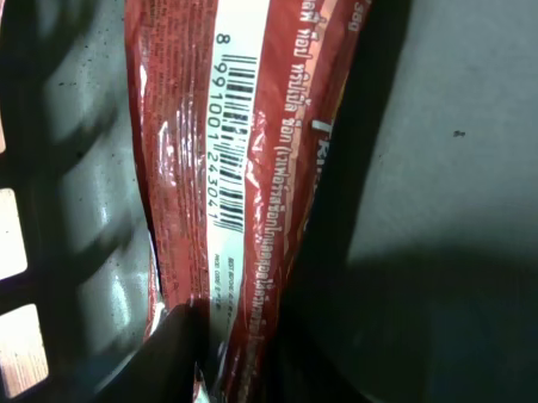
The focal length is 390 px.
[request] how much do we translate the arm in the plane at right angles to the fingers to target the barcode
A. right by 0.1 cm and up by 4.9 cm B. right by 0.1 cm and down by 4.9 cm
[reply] A
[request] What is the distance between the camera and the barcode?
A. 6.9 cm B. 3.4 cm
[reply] A
